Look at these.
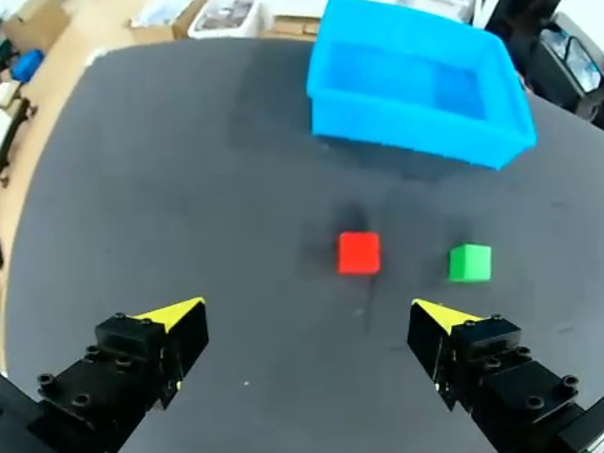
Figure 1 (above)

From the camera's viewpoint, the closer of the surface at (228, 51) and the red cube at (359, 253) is the red cube at (359, 253).
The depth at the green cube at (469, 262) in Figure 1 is 211 millimeters.
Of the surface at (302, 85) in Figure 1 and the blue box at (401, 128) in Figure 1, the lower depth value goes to the blue box at (401, 128) in Figure 1.
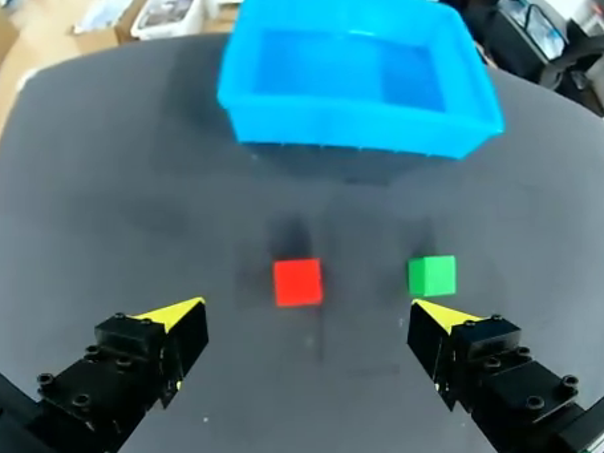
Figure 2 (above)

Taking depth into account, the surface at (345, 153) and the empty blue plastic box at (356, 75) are 95 millimeters apart.
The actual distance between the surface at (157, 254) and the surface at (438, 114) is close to 247 millimeters.
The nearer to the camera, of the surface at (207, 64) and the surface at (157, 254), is the surface at (157, 254).
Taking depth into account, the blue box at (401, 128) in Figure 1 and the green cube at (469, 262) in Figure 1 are 136 millimeters apart.
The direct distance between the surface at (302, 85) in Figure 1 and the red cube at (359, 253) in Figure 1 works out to 201 millimeters.
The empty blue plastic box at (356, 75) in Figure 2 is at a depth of 257 millimeters.
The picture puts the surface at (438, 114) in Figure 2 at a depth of 174 millimeters.
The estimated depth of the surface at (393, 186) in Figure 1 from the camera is 259 millimeters.
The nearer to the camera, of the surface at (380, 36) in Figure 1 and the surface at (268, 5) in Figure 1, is the surface at (380, 36) in Figure 1.
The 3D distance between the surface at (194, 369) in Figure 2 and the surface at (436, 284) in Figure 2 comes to 204 millimeters.
